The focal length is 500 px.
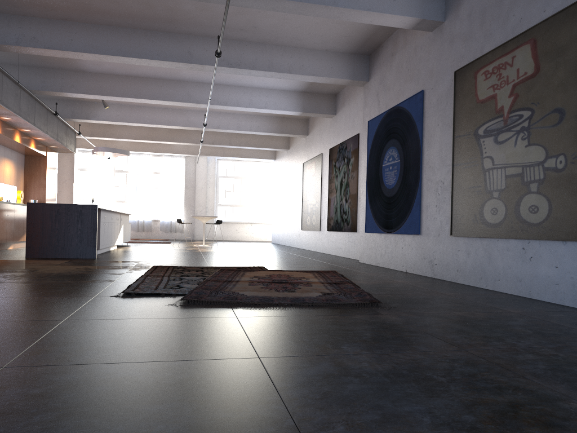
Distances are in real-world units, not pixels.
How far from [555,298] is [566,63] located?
7.00 feet

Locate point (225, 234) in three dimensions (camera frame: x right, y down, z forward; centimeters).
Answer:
(-393, 34, 2320)

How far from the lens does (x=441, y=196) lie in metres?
6.70

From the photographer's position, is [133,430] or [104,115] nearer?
[133,430]

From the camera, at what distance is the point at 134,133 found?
55.0ft

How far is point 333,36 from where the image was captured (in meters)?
8.66

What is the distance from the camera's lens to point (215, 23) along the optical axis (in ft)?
26.9

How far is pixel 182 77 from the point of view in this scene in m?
11.3

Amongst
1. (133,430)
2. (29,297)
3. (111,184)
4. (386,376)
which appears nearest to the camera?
(133,430)

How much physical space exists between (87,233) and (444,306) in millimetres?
6939

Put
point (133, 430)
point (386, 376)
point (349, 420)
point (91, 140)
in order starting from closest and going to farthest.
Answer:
point (133, 430) < point (349, 420) < point (386, 376) < point (91, 140)

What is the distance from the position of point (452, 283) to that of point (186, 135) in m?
13.1

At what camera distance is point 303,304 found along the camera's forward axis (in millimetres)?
4119

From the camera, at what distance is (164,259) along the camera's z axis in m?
9.10

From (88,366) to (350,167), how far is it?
30.7 feet

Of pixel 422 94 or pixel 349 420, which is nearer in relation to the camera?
pixel 349 420

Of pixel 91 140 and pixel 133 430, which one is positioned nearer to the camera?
pixel 133 430

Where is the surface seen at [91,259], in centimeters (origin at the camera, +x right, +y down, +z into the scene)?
(-383, 56, 877)

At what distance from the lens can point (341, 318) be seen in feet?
11.5

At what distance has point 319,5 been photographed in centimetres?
634

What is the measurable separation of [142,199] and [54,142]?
9.10 metres

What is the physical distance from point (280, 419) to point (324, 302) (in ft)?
8.21

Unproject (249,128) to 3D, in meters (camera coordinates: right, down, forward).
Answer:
(-1.79, -2.92, 14.80)
